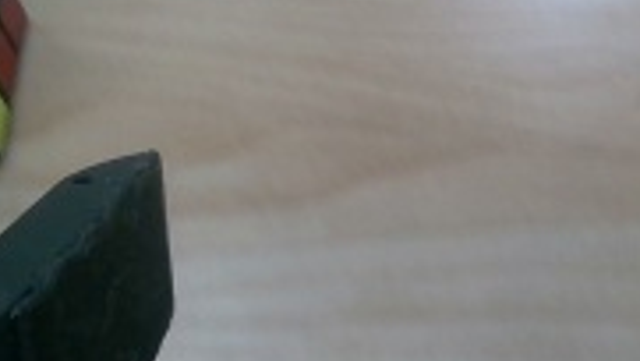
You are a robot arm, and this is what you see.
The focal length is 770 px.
foreground pick, point (500, 295) vs point (259, 118):
point (500, 295)
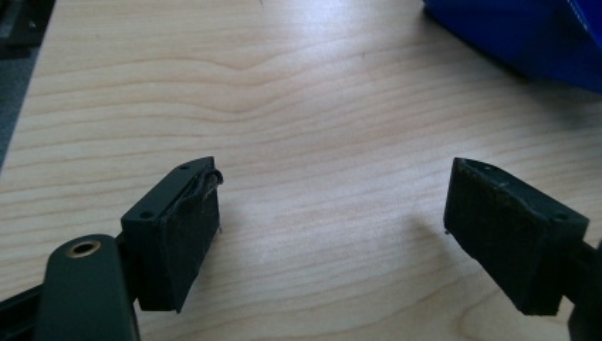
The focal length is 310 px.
foreground pick, point (547, 301) vs point (193, 74):
point (547, 301)
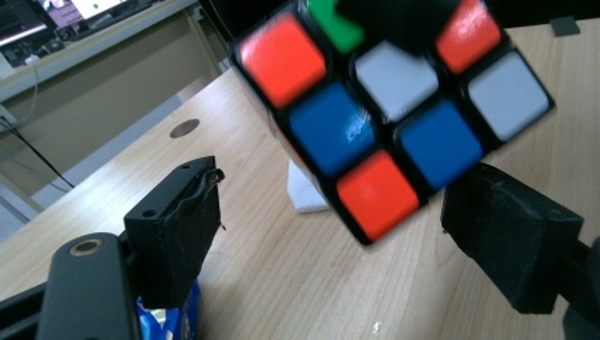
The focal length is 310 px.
foreground pick, point (20, 278) vs point (123, 92):
point (20, 278)
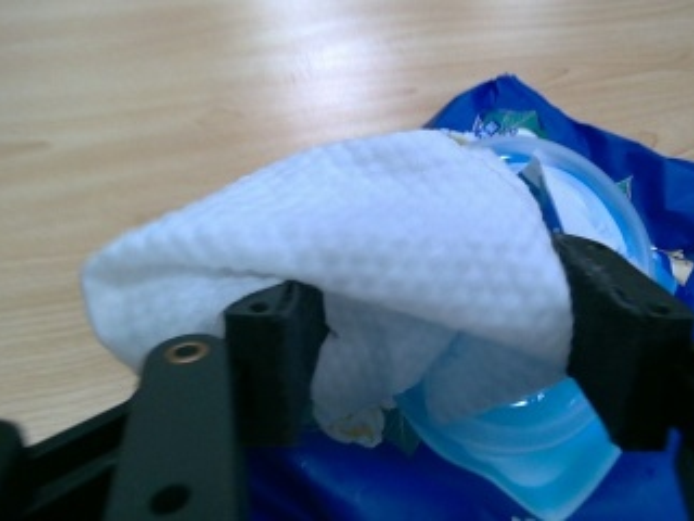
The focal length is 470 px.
foreground pick, point (677, 268) vs point (484, 430):
point (484, 430)
